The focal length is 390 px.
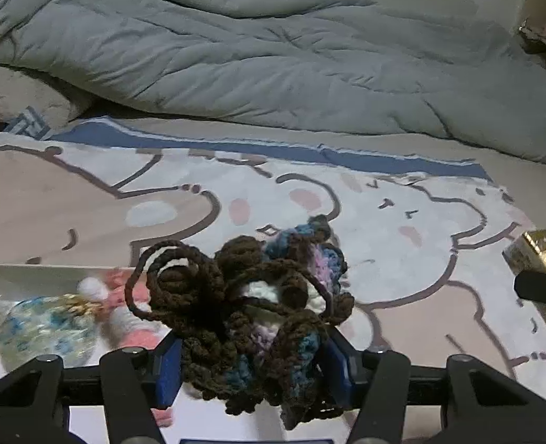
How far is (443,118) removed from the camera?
2.891 feet

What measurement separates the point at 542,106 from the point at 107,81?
1.217 m

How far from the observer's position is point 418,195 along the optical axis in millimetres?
637

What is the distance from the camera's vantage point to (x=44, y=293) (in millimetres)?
321

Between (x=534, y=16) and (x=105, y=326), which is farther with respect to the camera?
(x=534, y=16)

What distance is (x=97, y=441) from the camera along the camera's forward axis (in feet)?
0.811

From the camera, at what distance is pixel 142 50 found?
0.629 metres

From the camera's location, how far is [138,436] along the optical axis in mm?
61

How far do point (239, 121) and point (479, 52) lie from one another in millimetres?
906

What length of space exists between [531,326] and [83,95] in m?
0.833

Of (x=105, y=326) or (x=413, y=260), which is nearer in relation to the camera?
(x=105, y=326)

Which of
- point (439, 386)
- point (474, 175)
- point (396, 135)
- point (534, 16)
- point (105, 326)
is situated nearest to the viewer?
point (439, 386)

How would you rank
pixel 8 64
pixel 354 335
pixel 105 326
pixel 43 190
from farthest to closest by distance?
pixel 8 64, pixel 43 190, pixel 354 335, pixel 105 326

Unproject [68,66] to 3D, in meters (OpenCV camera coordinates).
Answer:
(-0.342, -0.269, 0.565)

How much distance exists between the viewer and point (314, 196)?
1.859 feet

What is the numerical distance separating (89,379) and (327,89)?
2.580ft

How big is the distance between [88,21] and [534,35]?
5.120ft

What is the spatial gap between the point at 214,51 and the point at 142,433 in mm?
765

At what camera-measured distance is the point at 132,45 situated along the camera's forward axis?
0.621 metres

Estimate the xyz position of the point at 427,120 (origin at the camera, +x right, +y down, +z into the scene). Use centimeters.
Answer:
(37.3, -24.6, 87.2)

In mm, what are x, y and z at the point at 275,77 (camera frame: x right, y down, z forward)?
(7, -289, 749)

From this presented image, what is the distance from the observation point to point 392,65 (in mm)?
861

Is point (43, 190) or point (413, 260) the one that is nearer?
point (43, 190)
